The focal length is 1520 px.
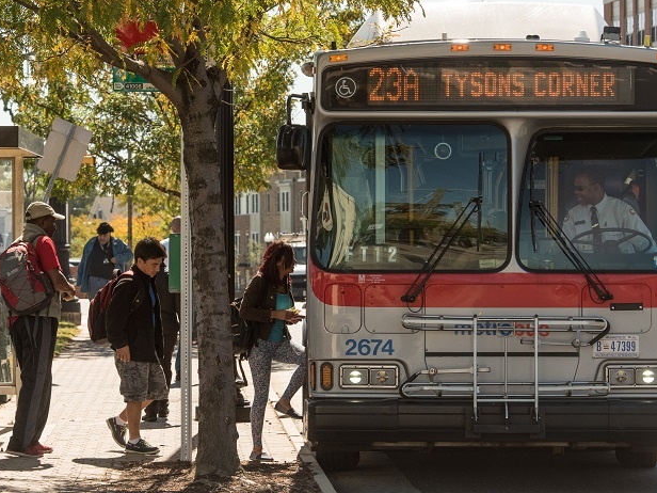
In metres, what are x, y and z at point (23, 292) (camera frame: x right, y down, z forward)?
(-2.20, 0.33, 10.94)

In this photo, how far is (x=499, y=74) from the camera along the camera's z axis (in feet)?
33.0

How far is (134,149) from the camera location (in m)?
33.3

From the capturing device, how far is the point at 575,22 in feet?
38.6

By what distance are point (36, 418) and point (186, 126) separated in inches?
102

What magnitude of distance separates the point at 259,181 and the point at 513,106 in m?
23.1

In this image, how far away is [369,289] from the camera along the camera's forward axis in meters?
9.86

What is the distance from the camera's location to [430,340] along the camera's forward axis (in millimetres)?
9830

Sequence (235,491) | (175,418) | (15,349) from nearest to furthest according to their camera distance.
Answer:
(235,491) < (15,349) < (175,418)

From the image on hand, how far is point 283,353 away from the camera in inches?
457

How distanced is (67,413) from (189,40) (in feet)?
18.4

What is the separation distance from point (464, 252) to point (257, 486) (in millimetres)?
2022

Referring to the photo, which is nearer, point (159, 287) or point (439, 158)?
point (439, 158)

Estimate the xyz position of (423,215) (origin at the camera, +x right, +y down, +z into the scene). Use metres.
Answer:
(0.62, -0.21, 9.93)

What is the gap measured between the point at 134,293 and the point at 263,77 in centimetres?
296

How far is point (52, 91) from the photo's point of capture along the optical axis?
21.3 metres

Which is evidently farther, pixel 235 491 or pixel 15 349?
pixel 15 349

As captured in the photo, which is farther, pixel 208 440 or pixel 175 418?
pixel 175 418

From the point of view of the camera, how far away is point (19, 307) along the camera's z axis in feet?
35.9

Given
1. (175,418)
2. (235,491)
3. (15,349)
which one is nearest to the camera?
(235,491)

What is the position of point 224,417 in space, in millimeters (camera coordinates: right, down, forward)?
(-683, 1124, 9964)

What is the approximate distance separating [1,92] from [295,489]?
521 cm

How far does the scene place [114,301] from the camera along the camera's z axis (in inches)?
433
